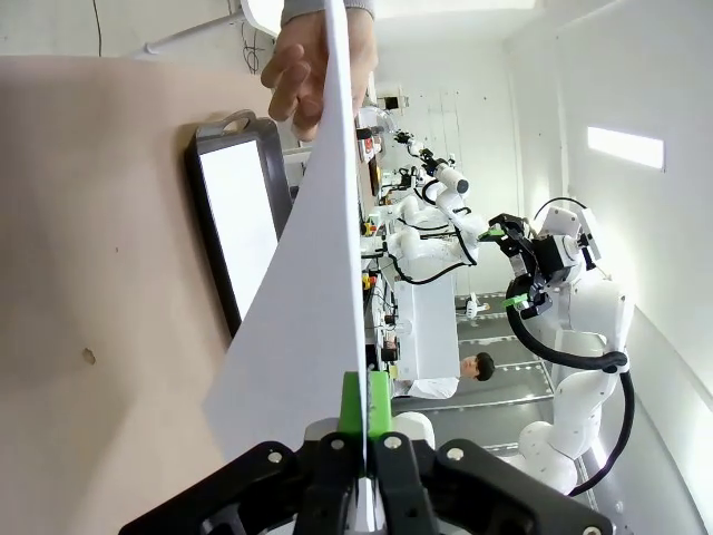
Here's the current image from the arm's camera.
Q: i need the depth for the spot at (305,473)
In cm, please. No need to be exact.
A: 10 cm
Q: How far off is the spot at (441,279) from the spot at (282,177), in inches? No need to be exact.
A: 73 in
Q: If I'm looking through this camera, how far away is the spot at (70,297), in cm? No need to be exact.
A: 25 cm
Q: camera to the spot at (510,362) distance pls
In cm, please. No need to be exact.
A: 461 cm
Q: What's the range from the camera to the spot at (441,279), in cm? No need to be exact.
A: 240 cm
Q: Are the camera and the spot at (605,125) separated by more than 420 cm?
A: No
